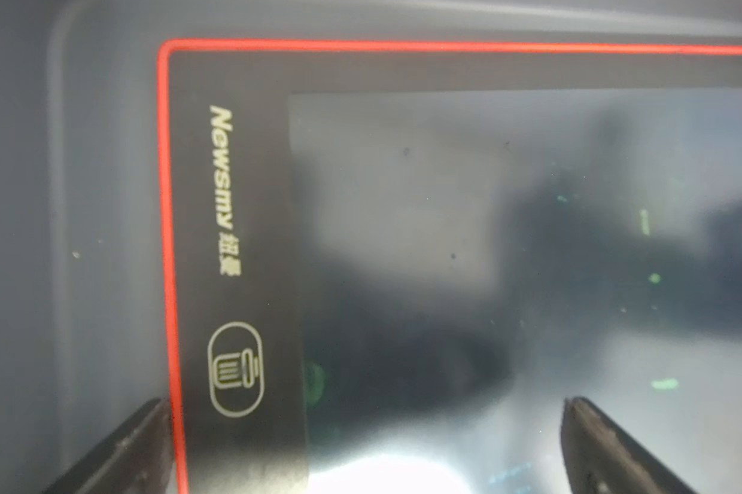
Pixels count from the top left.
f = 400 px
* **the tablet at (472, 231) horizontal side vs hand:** right
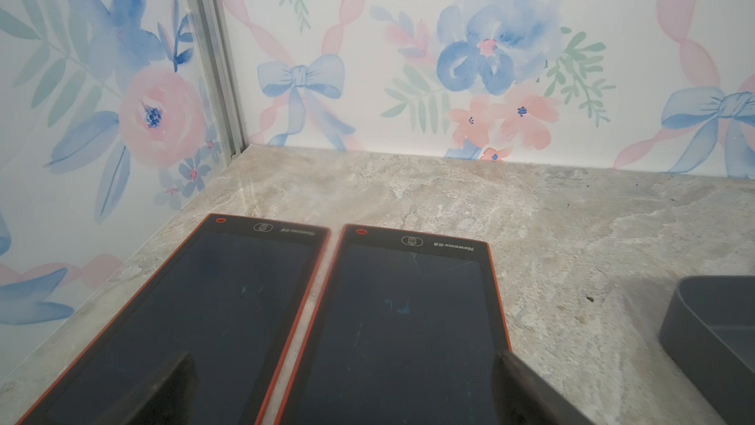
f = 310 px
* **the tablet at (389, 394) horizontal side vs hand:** right
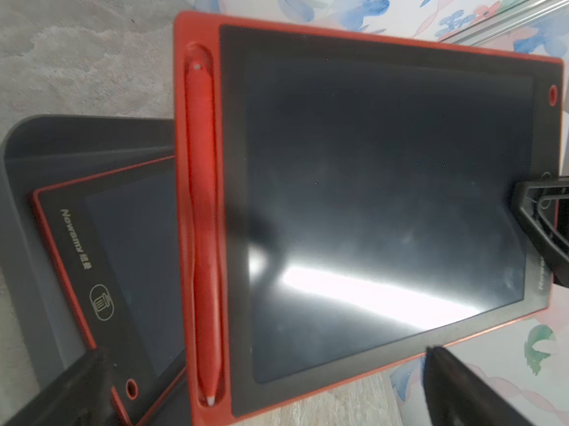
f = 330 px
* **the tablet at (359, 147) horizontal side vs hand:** right
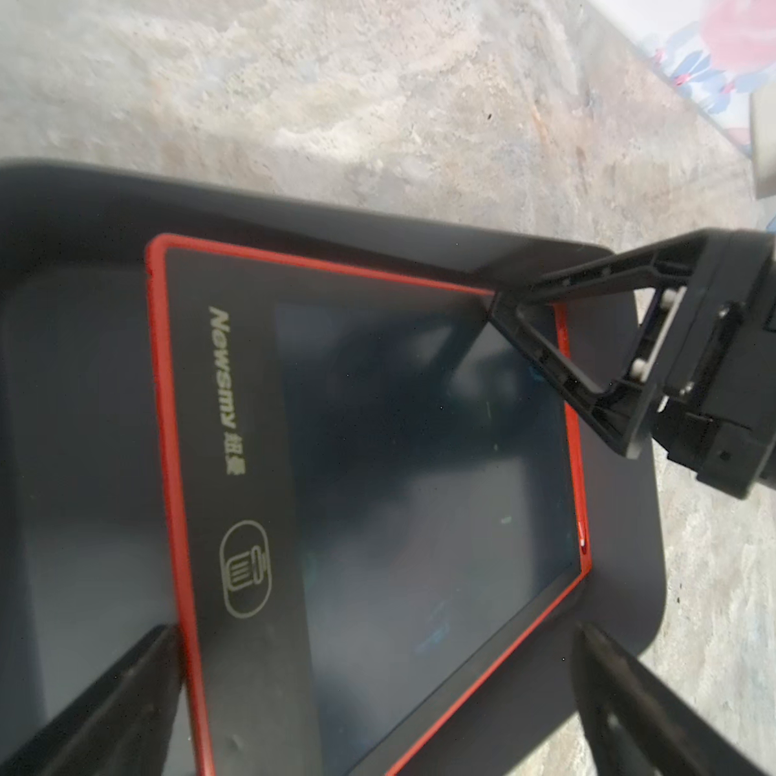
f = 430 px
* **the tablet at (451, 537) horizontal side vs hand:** right
